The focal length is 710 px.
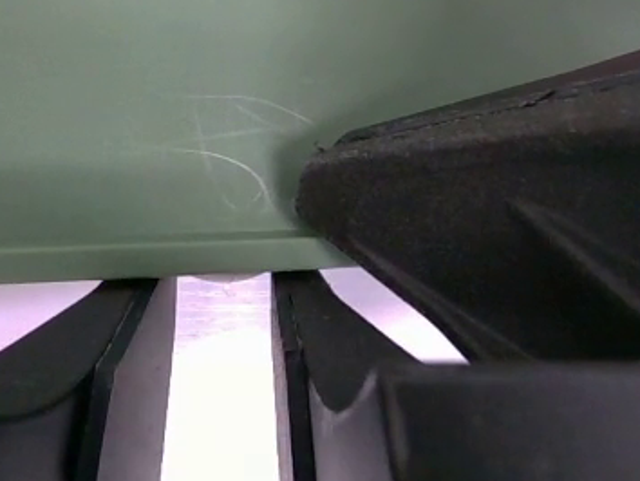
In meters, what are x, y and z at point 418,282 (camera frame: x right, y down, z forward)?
(0.014, 0.006, 0.102)

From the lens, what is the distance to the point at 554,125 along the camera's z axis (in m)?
0.077

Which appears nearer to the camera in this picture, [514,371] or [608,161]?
[514,371]

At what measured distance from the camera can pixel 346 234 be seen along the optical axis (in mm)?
107

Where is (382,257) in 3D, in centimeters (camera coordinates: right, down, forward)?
(0.9, 0.2, 10.5)

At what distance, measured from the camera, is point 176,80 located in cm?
10.8

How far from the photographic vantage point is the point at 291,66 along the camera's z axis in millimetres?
112

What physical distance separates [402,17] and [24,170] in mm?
65

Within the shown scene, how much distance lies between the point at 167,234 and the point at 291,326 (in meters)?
0.029

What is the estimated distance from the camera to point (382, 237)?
0.103 m

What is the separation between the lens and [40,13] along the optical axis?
0.101m

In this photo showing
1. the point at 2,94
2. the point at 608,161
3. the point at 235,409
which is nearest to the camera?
the point at 608,161

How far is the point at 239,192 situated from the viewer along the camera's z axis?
11.4 cm

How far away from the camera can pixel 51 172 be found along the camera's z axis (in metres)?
0.105

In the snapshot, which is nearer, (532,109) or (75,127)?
(532,109)

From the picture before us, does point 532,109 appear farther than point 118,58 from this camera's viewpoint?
No

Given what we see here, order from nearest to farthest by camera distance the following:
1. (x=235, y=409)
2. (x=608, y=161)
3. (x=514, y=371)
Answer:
1. (x=514, y=371)
2. (x=608, y=161)
3. (x=235, y=409)

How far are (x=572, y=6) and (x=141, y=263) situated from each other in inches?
3.40

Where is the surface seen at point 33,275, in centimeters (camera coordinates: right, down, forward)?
(-4.4, 0.6, 10.7)

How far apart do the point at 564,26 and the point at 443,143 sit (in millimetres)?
53

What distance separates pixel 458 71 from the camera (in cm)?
12.1

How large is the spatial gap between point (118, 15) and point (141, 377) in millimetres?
55
